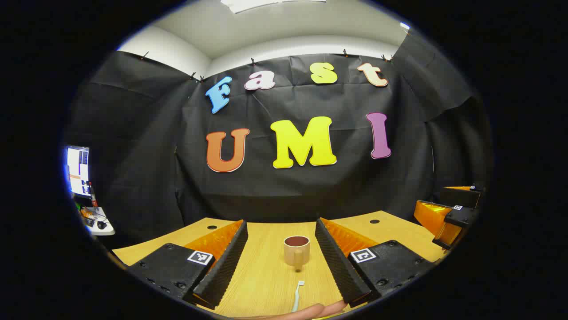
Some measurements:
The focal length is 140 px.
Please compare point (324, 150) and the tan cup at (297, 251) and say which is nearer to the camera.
tan cup at (297, 251)
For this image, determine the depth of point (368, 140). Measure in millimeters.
672
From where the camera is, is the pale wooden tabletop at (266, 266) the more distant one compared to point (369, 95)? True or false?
False
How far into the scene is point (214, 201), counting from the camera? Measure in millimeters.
750
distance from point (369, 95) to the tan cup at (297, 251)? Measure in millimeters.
1018
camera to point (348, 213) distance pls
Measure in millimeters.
671
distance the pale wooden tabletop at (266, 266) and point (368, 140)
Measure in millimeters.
801
